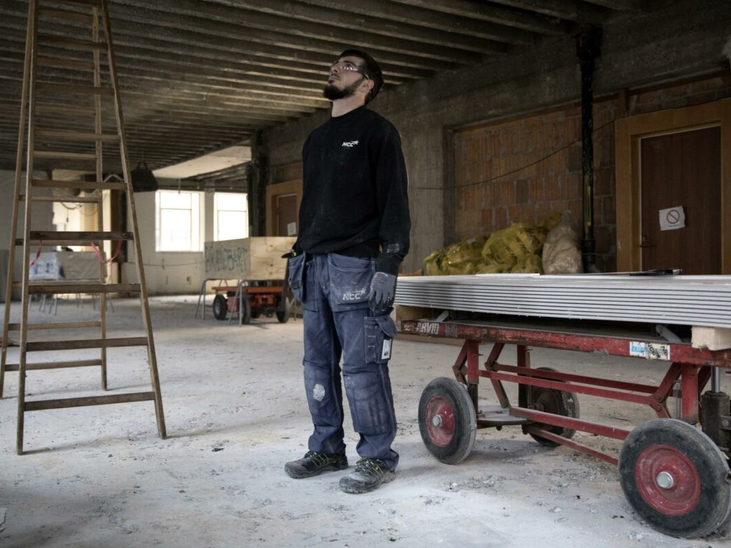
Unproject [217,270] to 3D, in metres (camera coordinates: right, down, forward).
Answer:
(-2.16, -0.06, 10.42)

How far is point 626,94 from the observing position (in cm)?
717

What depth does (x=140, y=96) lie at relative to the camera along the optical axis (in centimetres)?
1045

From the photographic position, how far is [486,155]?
345 inches

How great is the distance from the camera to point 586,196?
23.8ft

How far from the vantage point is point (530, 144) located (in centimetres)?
819

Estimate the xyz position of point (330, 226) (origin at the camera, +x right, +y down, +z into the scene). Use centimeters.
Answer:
(-14, -19, 287)

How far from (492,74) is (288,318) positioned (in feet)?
15.1

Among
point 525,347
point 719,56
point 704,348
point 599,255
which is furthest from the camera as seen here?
point 599,255

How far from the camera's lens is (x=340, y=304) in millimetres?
2845

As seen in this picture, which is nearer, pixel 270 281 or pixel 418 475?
pixel 418 475

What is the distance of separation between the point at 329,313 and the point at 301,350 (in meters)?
4.14

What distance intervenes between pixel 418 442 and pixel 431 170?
20.6 ft

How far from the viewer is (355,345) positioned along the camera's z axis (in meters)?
2.84

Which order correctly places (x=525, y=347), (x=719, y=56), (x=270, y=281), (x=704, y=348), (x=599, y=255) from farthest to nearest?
(x=270, y=281) → (x=599, y=255) → (x=719, y=56) → (x=525, y=347) → (x=704, y=348)

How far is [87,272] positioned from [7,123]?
9.28 feet

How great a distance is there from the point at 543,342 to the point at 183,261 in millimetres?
19252

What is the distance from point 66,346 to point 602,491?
2.53m

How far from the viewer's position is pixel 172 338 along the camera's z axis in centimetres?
833

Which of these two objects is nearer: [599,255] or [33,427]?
[33,427]

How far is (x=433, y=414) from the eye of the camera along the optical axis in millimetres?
3149

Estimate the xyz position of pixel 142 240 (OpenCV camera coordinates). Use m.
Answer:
(-6.23, -0.95, 19.94)

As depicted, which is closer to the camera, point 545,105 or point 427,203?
point 545,105
